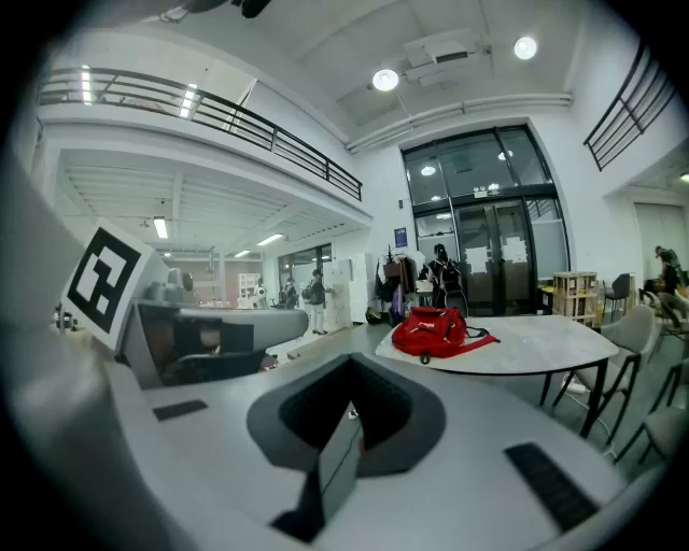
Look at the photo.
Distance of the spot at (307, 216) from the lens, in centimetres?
It's about 364.7 cm away.
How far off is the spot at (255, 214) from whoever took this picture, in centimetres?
About 305.7 cm.
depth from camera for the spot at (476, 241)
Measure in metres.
Depth: 2.963 m.
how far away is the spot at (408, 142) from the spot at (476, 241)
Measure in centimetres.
I get 305.3 cm.
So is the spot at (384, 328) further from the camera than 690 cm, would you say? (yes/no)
No.
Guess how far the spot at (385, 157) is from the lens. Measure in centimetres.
377.2 cm.
